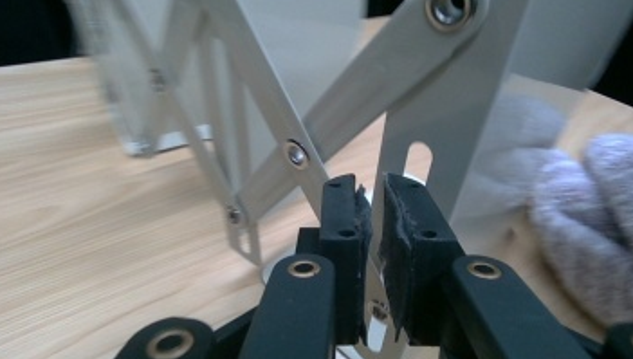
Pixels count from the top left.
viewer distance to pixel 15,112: 318 mm.
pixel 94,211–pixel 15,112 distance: 153 mm.
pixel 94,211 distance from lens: 235 mm.
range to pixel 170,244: 218 mm.
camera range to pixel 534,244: 232 mm.
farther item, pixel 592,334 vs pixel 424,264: Pixel 592,334.
